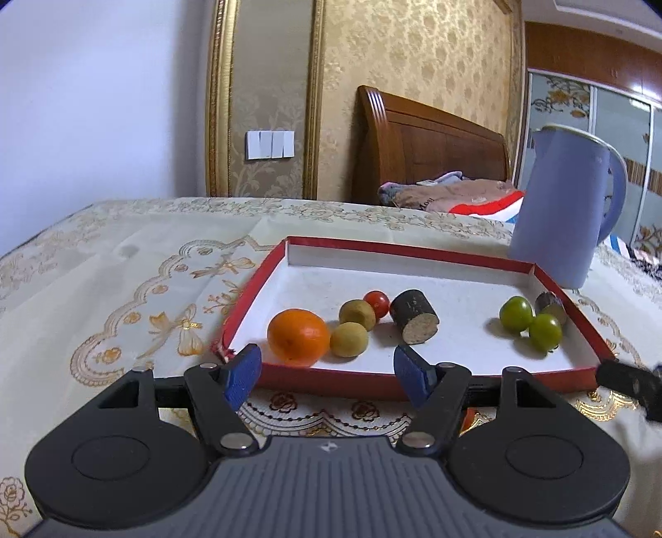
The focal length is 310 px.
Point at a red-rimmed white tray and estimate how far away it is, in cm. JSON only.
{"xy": [309, 273], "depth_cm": 34.4}
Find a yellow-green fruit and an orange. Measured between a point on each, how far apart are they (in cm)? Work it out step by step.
Yellow-green fruit: at (350, 337), depth ≈ 22.3 cm
Orange: at (297, 335), depth ≈ 20.0 cm
Offset across the image ≈ 3.7 cm
Depth offset = 22.3 − 20.0 = 2.3 cm
Straight-line distance = √(offset across the image² + depth offset²) = √(3.7² + 2.3²) = 4.4 cm
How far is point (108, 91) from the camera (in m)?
0.581
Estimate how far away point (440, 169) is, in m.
1.499
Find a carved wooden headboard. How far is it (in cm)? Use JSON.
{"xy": [412, 140], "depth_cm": 130.7}
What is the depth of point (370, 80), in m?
1.142
